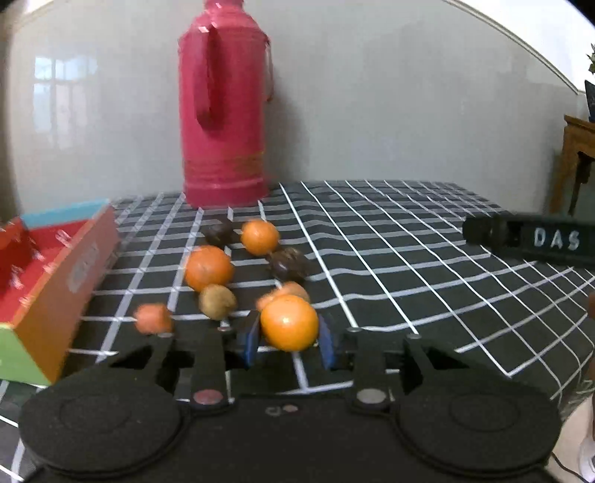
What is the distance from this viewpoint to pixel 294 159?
54.6 centimetres

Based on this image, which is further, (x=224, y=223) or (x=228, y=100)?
(x=228, y=100)

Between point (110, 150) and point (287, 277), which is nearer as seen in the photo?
point (287, 277)

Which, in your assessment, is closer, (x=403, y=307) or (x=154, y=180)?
(x=403, y=307)

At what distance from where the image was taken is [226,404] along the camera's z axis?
0.06 metres

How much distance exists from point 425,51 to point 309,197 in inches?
18.85

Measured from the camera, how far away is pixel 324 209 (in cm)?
41.0

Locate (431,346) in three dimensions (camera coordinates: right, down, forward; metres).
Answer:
(0.048, 0.033, 0.083)

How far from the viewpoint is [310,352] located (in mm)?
172

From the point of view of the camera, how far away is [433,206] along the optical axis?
0.45 m

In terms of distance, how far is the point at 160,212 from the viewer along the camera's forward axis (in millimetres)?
403

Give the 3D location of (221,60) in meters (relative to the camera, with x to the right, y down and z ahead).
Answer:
(-0.096, -0.263, 0.305)

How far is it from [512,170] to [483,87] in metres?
0.30

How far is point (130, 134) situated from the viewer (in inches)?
17.99

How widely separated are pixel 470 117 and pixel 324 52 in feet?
1.41

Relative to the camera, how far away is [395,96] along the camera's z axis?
0.52m

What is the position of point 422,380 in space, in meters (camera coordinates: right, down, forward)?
(0.036, 0.036, 0.065)

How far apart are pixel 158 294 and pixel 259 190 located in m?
0.26

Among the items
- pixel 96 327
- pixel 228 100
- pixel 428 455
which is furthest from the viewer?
pixel 228 100

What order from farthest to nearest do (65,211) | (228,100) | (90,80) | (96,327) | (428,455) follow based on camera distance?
(90,80) > (228,100) > (65,211) > (96,327) > (428,455)

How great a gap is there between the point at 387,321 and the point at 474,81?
0.73m

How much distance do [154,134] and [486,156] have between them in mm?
847

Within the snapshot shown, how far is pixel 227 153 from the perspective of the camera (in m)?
0.38
